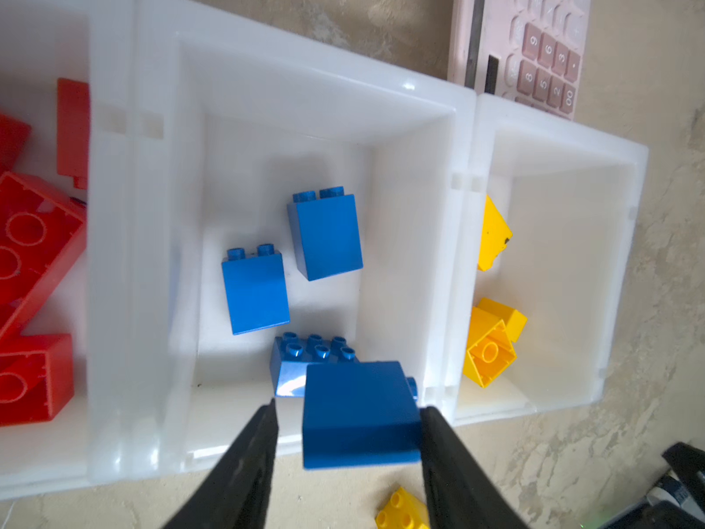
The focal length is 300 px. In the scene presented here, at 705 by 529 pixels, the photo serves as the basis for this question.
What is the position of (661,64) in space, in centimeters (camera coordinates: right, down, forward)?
(29.1, -17.6, 27.8)

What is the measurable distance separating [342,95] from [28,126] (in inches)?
5.47

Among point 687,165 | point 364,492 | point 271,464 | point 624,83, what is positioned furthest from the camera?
point 687,165

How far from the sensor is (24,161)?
13.1 cm

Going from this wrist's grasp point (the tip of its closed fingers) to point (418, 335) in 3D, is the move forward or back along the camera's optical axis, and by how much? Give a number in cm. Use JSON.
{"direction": "forward", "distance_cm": 4.3}

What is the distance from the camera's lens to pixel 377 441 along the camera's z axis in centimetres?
8.4

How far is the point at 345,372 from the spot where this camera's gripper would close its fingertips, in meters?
0.016

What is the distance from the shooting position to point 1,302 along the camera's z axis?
0.122 meters

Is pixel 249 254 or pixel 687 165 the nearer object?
pixel 249 254

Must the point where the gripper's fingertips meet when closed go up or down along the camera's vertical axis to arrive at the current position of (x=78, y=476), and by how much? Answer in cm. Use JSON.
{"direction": "down", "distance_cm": 3.5}

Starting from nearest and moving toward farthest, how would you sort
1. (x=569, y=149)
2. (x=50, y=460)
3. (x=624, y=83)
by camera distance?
1. (x=50, y=460)
2. (x=569, y=149)
3. (x=624, y=83)

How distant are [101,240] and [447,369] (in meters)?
0.138

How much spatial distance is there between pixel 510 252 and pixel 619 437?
11.14 inches

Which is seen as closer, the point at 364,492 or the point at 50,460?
the point at 50,460

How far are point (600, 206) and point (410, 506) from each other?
9.07 inches

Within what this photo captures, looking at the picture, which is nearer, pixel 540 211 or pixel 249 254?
pixel 249 254

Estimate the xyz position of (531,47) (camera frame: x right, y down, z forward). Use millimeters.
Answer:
(120, -137, 197)

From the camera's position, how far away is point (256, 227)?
6.75 inches

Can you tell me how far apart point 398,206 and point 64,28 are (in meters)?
0.135

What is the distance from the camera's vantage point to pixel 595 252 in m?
0.179

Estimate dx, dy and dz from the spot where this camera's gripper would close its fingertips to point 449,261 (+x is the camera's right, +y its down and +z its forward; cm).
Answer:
(4.4, -5.0, 3.3)

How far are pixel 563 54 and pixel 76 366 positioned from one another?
1.171ft

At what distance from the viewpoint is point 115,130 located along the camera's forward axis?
83 millimetres

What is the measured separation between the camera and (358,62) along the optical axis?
10.2 centimetres

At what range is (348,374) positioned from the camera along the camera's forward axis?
0.102 meters

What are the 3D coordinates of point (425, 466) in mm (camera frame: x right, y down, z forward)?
(21, 55, 89)

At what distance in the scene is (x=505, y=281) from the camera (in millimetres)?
239
